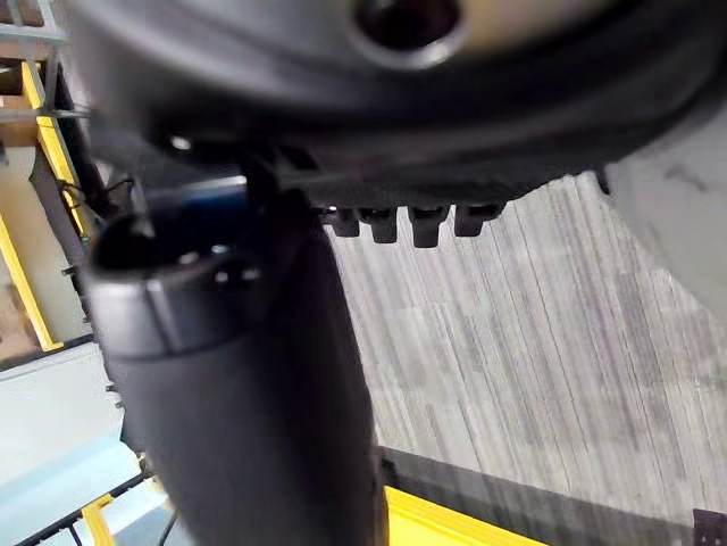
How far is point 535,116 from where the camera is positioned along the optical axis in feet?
0.165

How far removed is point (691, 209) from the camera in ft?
0.206

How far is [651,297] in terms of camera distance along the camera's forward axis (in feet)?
2.128

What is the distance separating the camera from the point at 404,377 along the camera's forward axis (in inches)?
46.26

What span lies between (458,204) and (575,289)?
2.519 ft

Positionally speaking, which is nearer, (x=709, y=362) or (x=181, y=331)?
(x=181, y=331)

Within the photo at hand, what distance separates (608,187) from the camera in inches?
3.60

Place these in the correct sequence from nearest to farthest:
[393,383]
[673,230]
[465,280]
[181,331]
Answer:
[181,331] → [673,230] → [465,280] → [393,383]

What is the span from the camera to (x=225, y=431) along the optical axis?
0.174ft

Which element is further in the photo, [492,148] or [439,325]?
[439,325]

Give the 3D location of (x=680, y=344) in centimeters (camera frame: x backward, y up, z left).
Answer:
(-64.6, -11.8, -58.4)

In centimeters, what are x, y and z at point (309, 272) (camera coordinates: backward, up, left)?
(-6.1, 0.1, 1.1)

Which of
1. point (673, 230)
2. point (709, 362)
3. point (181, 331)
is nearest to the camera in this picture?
point (181, 331)

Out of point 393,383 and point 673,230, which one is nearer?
point 673,230

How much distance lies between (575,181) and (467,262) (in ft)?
0.957

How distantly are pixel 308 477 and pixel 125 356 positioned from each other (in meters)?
0.035

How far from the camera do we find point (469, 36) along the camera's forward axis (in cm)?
4.2

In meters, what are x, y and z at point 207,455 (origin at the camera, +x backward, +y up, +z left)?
(-0.054, -0.027, 0.025)

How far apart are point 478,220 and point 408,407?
119.4 cm

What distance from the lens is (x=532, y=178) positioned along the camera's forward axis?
65mm

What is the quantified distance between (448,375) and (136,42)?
1084 mm

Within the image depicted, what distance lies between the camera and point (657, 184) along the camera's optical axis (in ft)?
0.218

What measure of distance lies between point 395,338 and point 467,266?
0.380 meters
